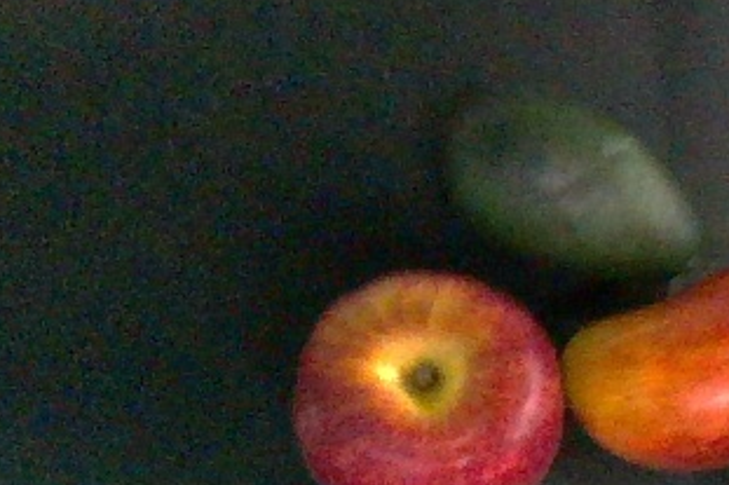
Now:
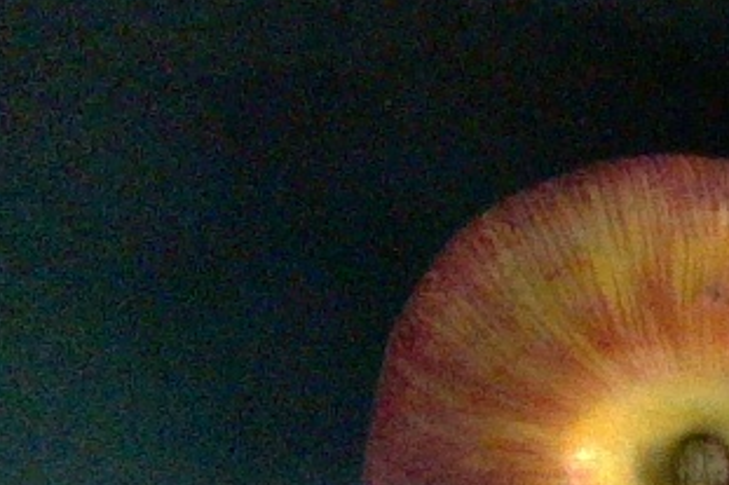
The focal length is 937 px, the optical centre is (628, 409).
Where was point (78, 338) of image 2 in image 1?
[144, 400]
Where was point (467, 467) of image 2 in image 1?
[330, 376]
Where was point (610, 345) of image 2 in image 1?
[381, 330]
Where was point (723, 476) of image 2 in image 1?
[431, 378]
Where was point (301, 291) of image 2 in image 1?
[254, 371]
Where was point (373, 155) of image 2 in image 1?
[287, 307]
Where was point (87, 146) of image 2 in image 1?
[148, 312]
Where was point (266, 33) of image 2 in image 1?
[233, 257]
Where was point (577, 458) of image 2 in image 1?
[371, 369]
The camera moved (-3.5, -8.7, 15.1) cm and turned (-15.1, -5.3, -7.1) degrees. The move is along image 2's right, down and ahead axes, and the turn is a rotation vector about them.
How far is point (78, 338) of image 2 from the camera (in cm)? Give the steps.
In image 1: (144, 400)
Lens distortion: small
Without the rotation = (144, 400) rotated by (15.1, 5.3, 7.1) degrees = (250, 97)
Shift in y = 97 - 338 = -241 px
Pixels from centre = 97 - 409 = -312 px
Depth = (focal length * move down - pixels from centre * move ahead) / shift = (937 * (-8.7) - (-312) * 15.1) / (-241) = (-8151.9 - (-4711.2)) / (-241) = -3440.7 / (-241) = 14.3 cm
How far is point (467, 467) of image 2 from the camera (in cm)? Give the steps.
In image 1: (330, 376)
Lens distortion: small
Without the rotation = (330, 376) rotated by (15.1, 5.3, 7.1) degrees = (433, 92)
Shift in y = 92 - 467 = -375 px
Pixels from centre = 92 - 409 = -317 px
Depth = (focal length * move down - pixels from centre * move ahead) / shift = (937 * (-8.7) - (-317) * 15.1) / (-375) = (-8151.9 - (-4786.7)) / (-375) = -3365.2 / (-375) = 9.0 cm
